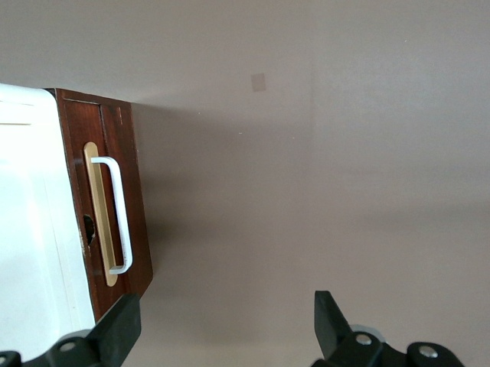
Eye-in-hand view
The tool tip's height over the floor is 40 centimeters.
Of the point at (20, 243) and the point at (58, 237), the point at (20, 243) is higher.
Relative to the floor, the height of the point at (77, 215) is 20 centimeters.
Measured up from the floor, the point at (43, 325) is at 29 centimeters.
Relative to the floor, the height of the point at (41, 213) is 26 centimeters.
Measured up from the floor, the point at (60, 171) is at 22 centimeters.
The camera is 54 centimeters above the floor.
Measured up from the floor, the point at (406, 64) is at 0 centimeters.
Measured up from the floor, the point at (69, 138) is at 19 centimeters.
